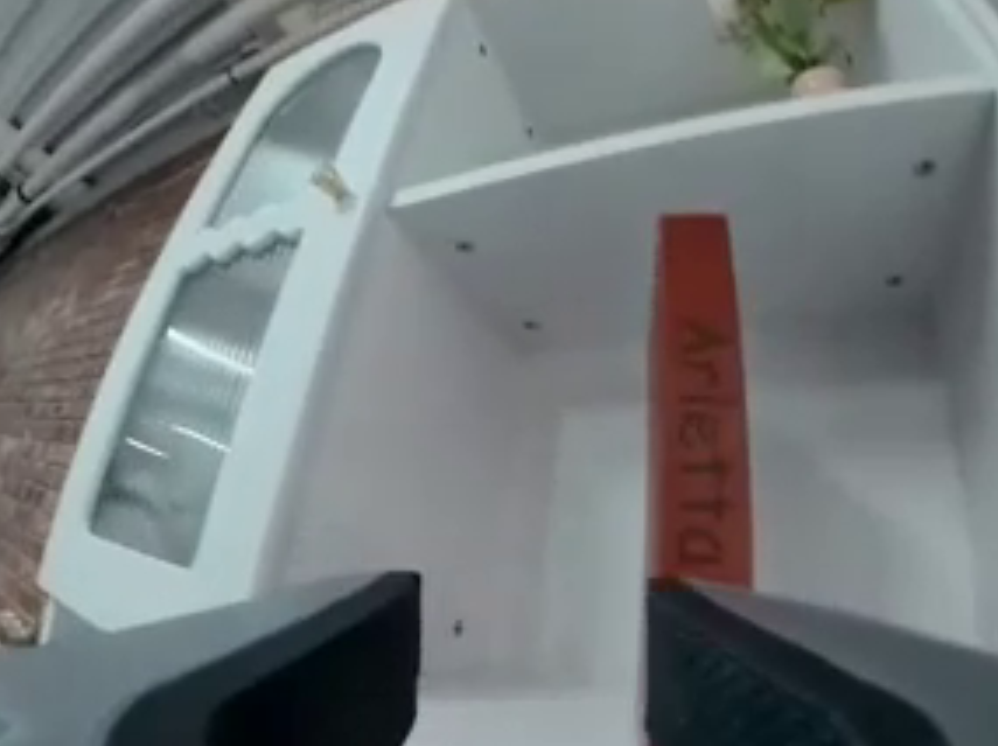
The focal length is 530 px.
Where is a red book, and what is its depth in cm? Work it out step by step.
Pixel: (695, 415)
Edges: (649, 401), (747, 401)
Span in pixels = 747 - 649 = 98 px
Actual span: about 4.4 cm
Distance = focal length * actual span / span in pixels = 530 * 4.4 / 98 = 23.8 cm
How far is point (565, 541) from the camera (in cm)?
44.8
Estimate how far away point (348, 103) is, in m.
0.509
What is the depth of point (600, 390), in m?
0.509
